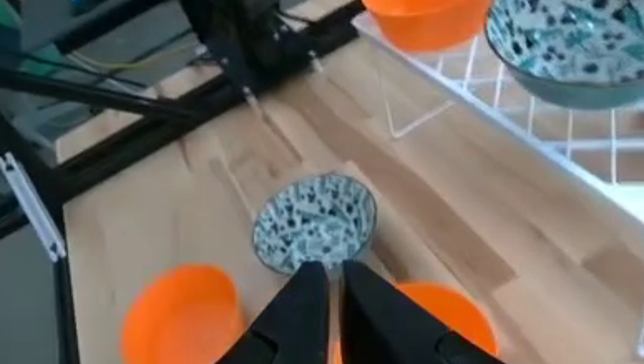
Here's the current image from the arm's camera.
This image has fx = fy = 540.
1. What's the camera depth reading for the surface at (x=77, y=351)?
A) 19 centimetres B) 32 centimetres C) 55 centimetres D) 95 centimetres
C) 55 centimetres
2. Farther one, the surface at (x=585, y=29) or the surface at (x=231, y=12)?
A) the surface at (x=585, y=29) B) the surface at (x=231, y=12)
B) the surface at (x=231, y=12)
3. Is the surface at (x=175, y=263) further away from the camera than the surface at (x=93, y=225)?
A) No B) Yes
A) No
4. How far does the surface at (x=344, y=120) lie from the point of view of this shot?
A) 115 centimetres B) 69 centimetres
B) 69 centimetres
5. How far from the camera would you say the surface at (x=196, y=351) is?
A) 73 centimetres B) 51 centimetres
B) 51 centimetres
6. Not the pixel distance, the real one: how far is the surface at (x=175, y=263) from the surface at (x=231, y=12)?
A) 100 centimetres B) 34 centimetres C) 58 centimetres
B) 34 centimetres
